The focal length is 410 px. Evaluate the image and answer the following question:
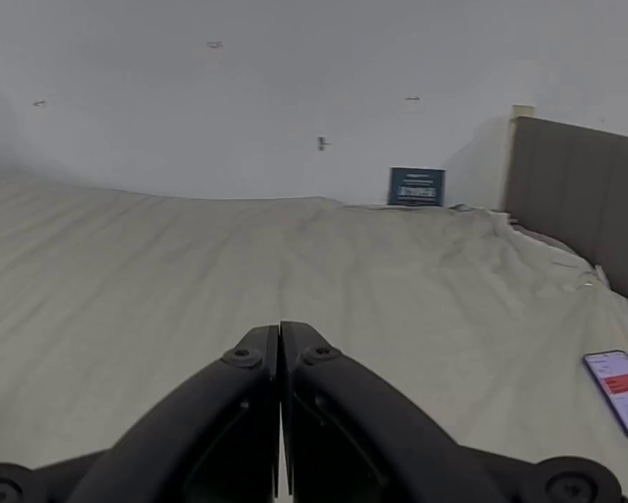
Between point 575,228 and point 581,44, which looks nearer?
point 575,228

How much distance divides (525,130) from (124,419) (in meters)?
1.13

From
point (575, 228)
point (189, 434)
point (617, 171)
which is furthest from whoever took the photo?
point (575, 228)

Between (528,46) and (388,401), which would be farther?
(528,46)

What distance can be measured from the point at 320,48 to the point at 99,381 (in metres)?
1.02

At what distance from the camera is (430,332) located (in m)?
0.60

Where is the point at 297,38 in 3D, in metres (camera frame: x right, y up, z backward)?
(-0.043, 0.613, -1.059)

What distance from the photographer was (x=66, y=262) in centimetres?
67.4

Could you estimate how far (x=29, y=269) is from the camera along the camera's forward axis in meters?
0.62

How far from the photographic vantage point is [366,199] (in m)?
1.25

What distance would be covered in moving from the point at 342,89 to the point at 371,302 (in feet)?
2.35

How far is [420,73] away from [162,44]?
799 millimetres

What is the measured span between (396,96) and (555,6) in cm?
65.7

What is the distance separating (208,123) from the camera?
1.15 m

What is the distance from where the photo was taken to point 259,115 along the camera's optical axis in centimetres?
114.6

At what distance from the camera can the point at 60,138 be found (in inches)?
45.46

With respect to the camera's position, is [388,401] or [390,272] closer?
[388,401]

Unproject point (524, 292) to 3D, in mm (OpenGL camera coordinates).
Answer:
(384, -91, -693)

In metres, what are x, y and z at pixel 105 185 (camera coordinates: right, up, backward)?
(-0.694, 0.193, -1.220)

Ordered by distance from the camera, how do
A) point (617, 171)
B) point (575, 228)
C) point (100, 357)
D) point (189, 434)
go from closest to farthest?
point (189, 434), point (100, 357), point (617, 171), point (575, 228)

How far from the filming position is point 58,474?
5.9cm

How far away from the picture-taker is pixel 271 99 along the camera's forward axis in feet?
3.70

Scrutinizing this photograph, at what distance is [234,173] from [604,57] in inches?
53.15
